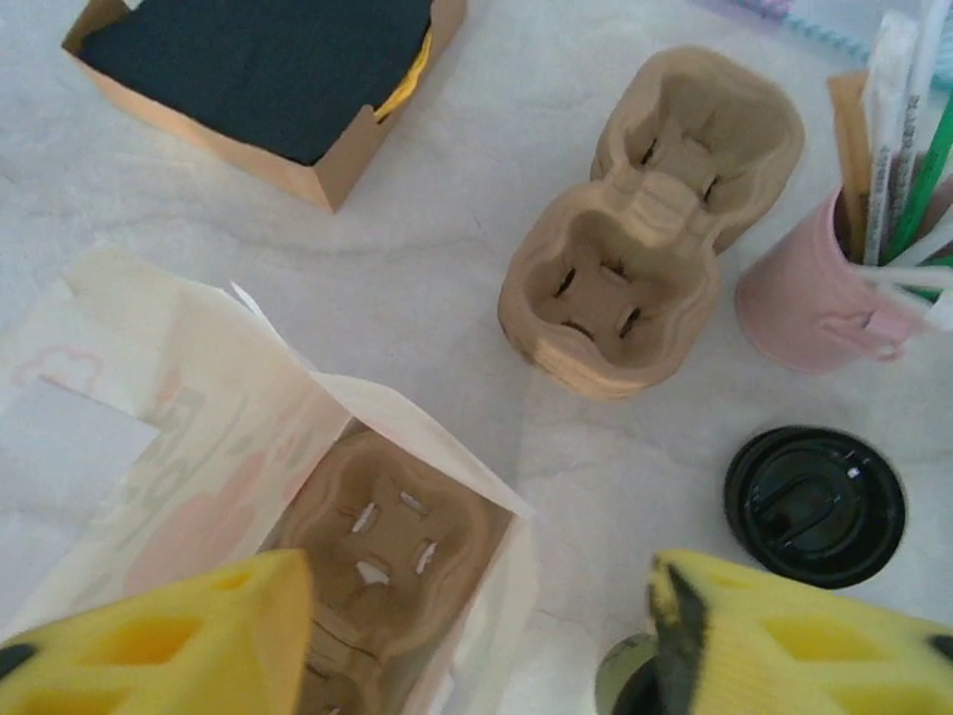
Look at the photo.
**If objects are stored in an array ordered by image column, with index 0 at the left, which gets index 0: the brown cup carrier or the loose black lid?**
the brown cup carrier

**Sliding the brown cup carrier straight sideways in the image until it meets the loose black lid, which direction would it travel: right or left?**
right

